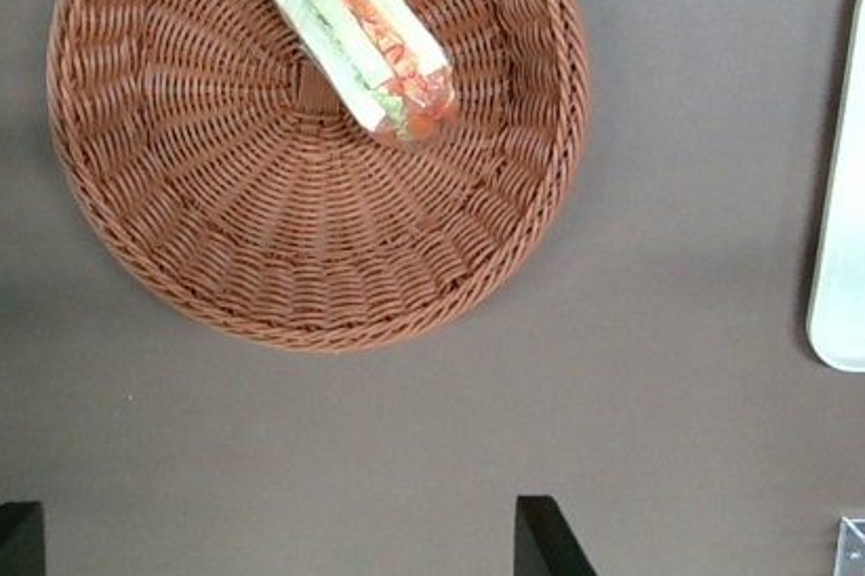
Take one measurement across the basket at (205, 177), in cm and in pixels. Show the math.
True size ~ 29.1 cm
Edges: (47, 79), (588, 79)
Apparent size = 588 - 47 = 541 px
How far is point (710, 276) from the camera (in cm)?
52.7
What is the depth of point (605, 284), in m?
0.526
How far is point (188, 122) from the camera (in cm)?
48.3
